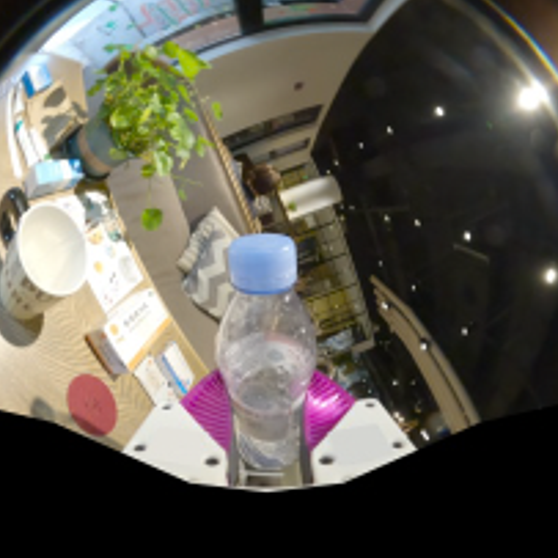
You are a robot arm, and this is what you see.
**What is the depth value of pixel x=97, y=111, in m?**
0.225 meters

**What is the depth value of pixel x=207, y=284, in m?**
1.109 meters

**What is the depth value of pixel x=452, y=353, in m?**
2.974 meters

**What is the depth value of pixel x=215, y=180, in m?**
1.260 meters

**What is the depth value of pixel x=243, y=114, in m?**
2.377 meters

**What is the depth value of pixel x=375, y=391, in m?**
6.007 meters

